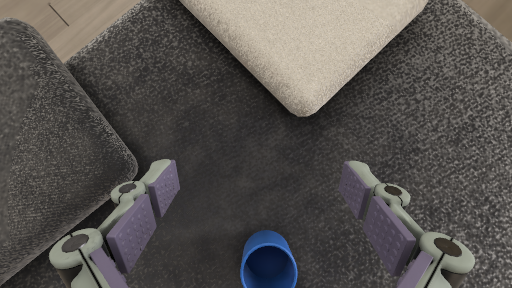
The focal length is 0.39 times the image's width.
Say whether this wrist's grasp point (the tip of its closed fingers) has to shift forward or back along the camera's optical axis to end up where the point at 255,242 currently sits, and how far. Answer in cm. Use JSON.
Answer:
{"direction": "forward", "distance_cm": 10.6}

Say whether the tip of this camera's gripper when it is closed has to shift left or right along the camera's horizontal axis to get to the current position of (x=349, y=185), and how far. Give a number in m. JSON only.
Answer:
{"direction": "right", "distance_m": 0.053}

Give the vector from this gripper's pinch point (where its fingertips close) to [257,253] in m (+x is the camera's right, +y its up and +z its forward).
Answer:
(0.000, -0.123, 0.137)

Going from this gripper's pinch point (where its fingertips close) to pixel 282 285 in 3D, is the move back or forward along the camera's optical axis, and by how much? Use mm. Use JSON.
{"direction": "forward", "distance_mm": 107}

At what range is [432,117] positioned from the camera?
30.1cm

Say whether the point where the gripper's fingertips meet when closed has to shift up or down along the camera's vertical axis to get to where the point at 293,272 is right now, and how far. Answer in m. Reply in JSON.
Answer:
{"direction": "down", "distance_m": 0.123}

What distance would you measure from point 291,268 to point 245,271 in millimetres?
54

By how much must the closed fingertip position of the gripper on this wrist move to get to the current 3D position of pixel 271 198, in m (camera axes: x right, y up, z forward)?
(0.019, -0.054, 0.149)

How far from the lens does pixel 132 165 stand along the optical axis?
0.865 ft

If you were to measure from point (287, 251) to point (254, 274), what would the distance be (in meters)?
0.075

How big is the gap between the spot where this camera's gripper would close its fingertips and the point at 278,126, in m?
0.170

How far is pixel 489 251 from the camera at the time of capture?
27.9 centimetres

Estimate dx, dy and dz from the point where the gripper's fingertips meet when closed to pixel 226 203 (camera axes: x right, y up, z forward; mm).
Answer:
(-42, -61, 148)

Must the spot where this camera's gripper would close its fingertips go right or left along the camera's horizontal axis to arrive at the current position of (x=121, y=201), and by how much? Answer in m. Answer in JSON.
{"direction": "left", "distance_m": 0.065}

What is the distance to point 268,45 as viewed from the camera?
26.2 cm

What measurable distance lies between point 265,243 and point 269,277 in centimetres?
7.4

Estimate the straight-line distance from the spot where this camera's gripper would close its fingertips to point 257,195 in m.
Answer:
0.158

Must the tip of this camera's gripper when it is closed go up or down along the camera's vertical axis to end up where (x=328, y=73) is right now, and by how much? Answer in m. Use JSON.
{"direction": "up", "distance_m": 0.106}

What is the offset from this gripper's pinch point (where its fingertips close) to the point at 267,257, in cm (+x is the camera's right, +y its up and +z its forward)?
(1.3, -12.8, 13.7)

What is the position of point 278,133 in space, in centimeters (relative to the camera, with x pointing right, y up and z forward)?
(3.2, 1.5, 29.9)
